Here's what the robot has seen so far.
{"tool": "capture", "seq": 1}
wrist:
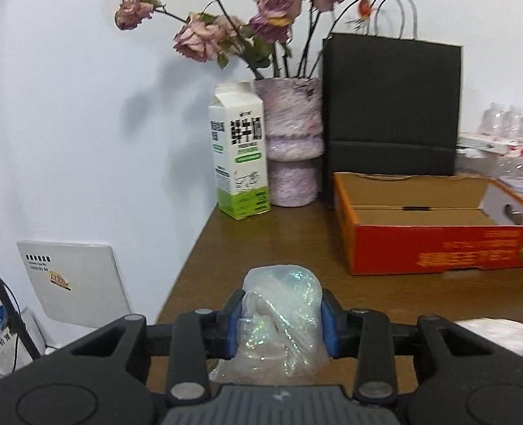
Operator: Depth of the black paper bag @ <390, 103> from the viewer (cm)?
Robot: 51.8 cm
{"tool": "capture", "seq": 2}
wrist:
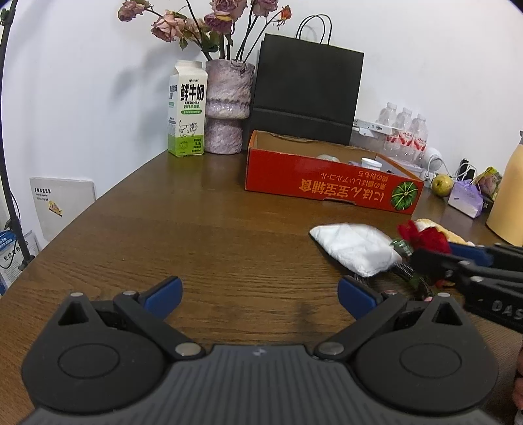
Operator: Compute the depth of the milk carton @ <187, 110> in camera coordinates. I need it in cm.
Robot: 50.1 cm
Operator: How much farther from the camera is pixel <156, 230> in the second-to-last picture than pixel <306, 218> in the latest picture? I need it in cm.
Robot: 45.6 cm
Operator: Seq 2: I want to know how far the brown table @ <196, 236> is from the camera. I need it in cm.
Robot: 26.6 cm
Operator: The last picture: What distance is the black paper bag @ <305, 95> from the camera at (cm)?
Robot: 53.0 cm
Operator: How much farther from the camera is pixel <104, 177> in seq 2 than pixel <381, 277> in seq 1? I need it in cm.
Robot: 35.9 cm
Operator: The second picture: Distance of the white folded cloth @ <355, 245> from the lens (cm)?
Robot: 24.4 cm
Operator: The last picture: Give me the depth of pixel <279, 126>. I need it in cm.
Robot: 56.5 cm
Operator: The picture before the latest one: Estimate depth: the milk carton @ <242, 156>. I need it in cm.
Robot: 53.0 cm
